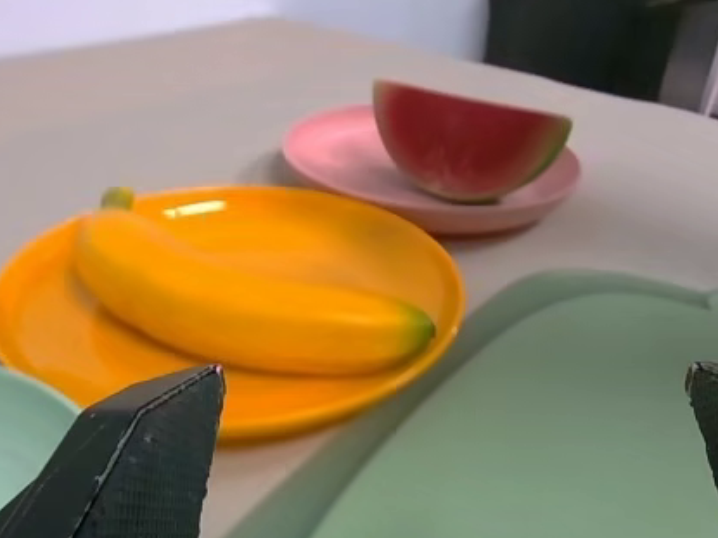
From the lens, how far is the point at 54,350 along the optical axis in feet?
0.865

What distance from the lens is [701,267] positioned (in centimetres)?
36.7

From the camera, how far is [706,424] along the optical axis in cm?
9.3

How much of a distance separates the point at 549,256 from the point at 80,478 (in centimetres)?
33.3

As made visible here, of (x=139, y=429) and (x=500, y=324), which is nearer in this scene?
(x=139, y=429)

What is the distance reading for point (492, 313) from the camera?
30.9 centimetres

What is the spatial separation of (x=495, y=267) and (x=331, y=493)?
0.591 ft

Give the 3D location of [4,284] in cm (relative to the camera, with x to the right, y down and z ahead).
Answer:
(-14.6, 0.7, 28.9)

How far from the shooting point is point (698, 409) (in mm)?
95

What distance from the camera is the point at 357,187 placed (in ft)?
1.397

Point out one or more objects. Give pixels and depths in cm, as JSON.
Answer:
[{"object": "pink plate", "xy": [345, 153], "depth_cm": 47.7}, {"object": "red watermelon wedge", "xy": [466, 135], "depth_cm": 41.2}]

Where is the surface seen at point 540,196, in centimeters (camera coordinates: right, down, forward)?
(11.3, -4.5, 42.5)

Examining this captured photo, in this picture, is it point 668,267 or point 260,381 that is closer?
point 260,381

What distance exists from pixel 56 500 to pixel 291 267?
0.277 meters

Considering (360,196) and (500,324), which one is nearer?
(500,324)

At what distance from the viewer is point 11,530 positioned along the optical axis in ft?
0.202

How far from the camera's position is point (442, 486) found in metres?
0.212
